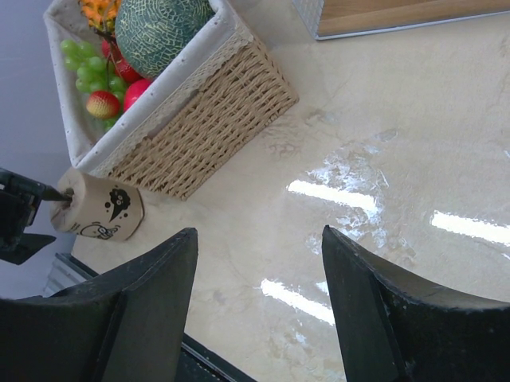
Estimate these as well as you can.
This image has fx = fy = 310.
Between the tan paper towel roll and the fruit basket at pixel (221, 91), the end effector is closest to the fruit basket.
